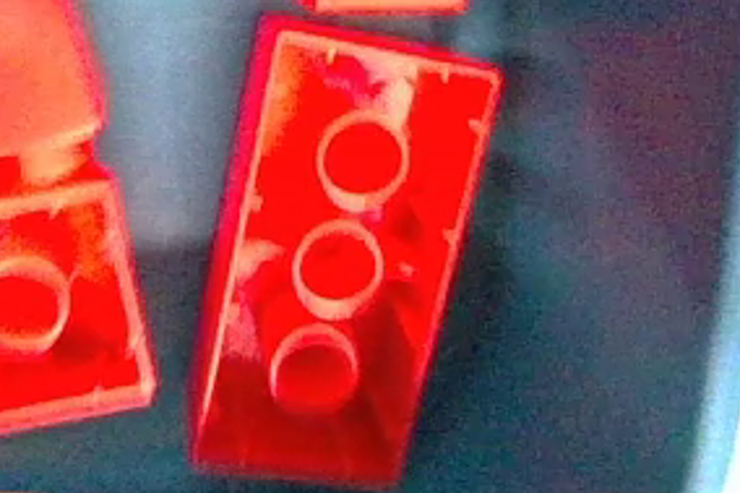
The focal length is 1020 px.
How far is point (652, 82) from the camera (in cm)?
11.6
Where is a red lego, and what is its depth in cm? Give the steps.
Position in the image: (363, 131)
Edges: (287, 476), (383, 41)
Size in pixels = √((383 − 287)² + (476 − 41)²) = 445 px
Real size ≈ 6.4 cm
Distance from the camera = focal length × real size ÷ size in pixels = 1020 × 6.4 ÷ 445 = 14.7 cm
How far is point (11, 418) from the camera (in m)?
0.139
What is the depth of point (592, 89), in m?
0.129
